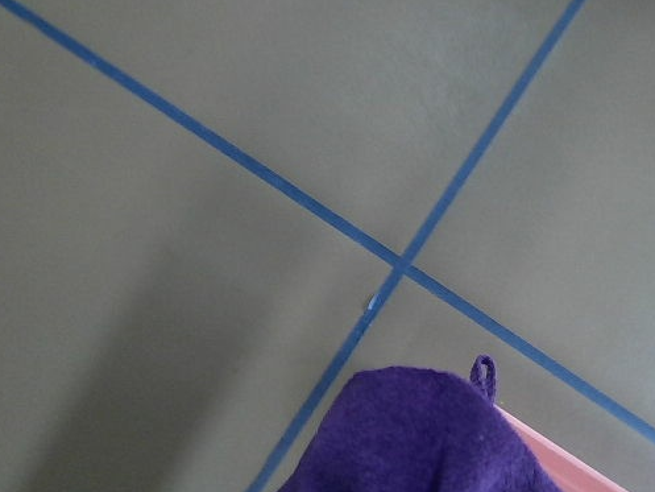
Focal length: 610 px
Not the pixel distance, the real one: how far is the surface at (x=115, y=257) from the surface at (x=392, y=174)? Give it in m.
0.224 metres.
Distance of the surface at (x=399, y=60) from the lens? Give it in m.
0.511 metres.
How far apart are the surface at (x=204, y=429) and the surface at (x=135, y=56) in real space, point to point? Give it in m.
0.294 metres.
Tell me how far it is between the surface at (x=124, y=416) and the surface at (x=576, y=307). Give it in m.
0.364 metres.
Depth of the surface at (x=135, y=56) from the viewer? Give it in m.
0.494 metres.
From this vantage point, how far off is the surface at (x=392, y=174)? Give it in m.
0.496 metres.
